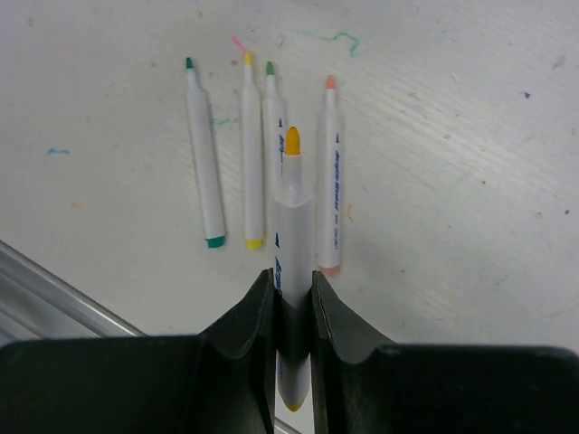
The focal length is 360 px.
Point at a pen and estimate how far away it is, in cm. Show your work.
Location: (197, 103)
Edges: (191, 59), (216, 246)
Apparent size = sqrt((216 - 191)^2 + (246 - 59)^2) = 189 px
True size ≈ 11.0 cm
Depth = focal length * true size / apparent size = 360 * 11.0 / 189 = 21.0 cm
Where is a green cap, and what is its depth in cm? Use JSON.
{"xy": [213, 243], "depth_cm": 21.7}
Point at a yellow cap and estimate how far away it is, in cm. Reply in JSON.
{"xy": [292, 140], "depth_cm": 13.0}
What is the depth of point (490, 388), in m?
0.032
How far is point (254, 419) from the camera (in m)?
0.063
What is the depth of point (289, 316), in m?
0.125
